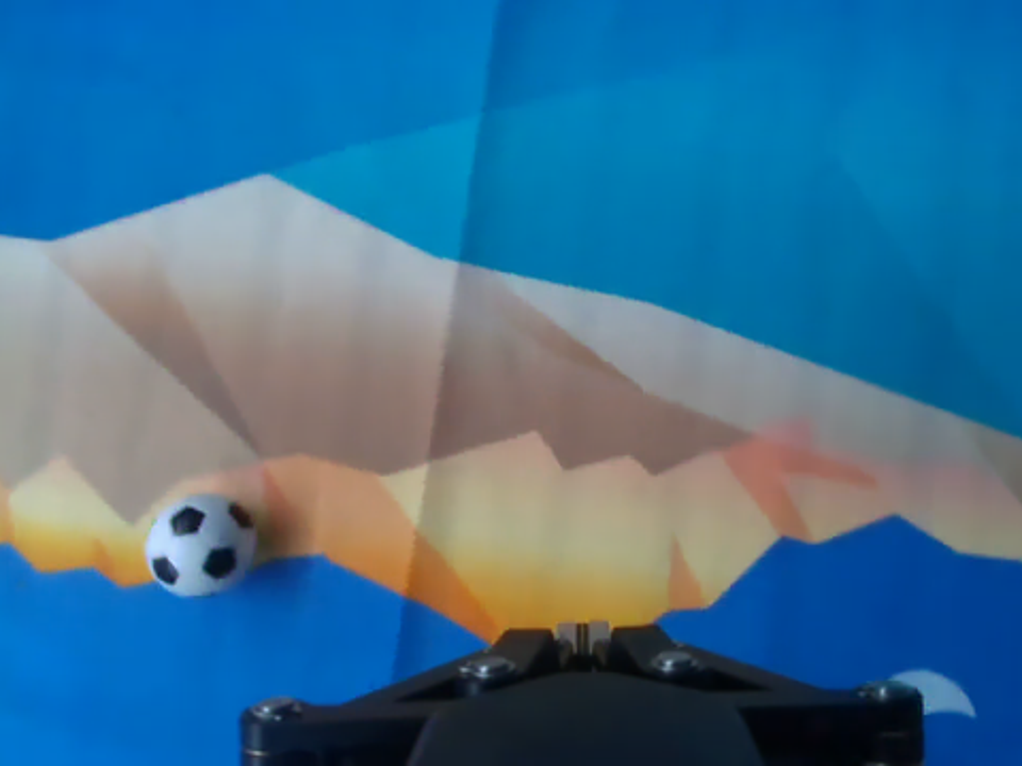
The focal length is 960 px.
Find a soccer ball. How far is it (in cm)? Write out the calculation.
Location: (203, 535)
Opposite edges: (201, 496), (201, 594)
Apparent size = 594 - 496 = 98 px
Real size ≈ 3.3 cm
Distance from the camera = focal length × real size / apparent size = 960 × 3.3 / 98 = 32.3 cm
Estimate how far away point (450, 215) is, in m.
0.350
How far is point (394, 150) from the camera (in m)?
0.354
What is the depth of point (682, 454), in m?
0.335
